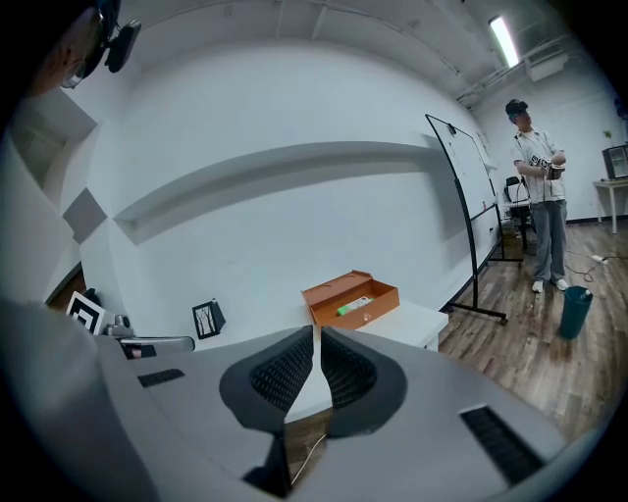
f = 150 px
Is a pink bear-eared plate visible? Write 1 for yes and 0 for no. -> 0
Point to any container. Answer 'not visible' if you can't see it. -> (349, 296)
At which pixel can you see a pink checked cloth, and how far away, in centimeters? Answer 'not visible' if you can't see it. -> not visible
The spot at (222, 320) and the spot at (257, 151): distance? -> around 73.8 centimetres
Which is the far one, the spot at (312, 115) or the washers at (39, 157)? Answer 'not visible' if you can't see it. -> not visible
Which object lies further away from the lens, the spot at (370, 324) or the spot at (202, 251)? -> the spot at (202, 251)
